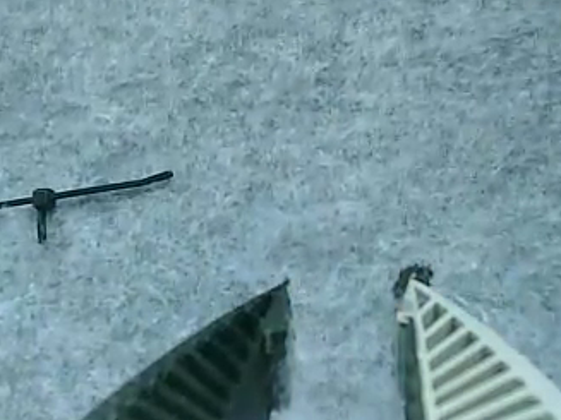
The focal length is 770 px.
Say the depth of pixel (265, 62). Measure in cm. 19.4 cm
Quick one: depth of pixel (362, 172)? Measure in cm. 18.3 cm
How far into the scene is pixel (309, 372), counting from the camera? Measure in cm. 17.9 cm
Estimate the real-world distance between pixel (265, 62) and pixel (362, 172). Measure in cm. 3.8 cm
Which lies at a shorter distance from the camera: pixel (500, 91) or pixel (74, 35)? pixel (500, 91)
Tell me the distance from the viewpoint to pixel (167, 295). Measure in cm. 19.0 cm
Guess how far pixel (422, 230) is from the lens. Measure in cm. 17.7 cm
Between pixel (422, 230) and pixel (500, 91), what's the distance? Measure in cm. 3.7 cm
